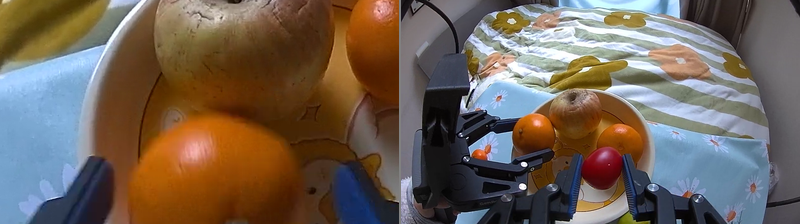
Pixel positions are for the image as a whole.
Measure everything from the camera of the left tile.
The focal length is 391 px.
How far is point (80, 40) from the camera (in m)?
0.40
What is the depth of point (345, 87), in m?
0.18
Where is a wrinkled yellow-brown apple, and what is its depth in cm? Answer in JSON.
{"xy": [242, 35], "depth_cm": 12.6}
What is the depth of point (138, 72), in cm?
16.6
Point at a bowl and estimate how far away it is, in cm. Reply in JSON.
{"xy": [115, 94], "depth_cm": 15.3}
